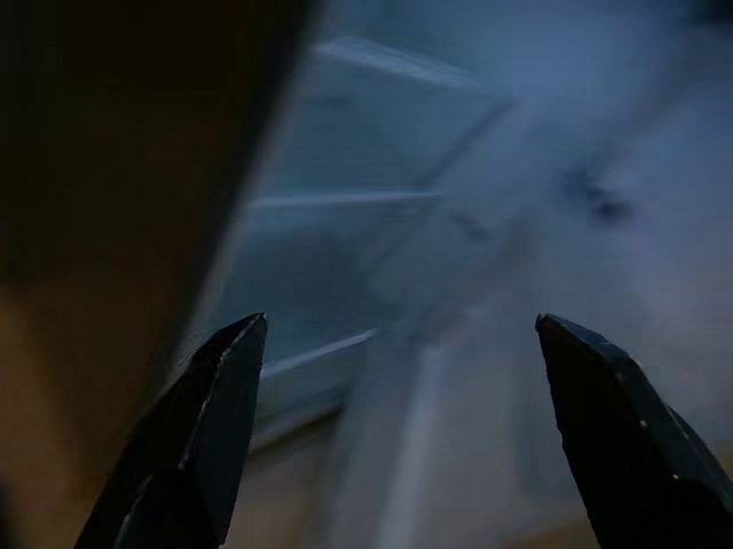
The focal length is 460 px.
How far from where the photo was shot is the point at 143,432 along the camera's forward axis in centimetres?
7.1

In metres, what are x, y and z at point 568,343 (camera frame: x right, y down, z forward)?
(0.041, 0.014, 0.095)

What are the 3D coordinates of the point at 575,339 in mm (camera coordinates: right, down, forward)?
(42, 13, 93)

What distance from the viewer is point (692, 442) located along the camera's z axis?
0.069 metres

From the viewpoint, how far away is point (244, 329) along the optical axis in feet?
0.324

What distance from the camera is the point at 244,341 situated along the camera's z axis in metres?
0.095

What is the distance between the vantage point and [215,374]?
0.261 feet

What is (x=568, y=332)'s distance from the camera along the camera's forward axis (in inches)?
3.77

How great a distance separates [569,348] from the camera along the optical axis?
94mm

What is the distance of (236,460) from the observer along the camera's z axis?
0.087 m

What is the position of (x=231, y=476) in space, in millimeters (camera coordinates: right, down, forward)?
(-25, 37, 83)

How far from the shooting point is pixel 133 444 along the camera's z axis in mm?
70
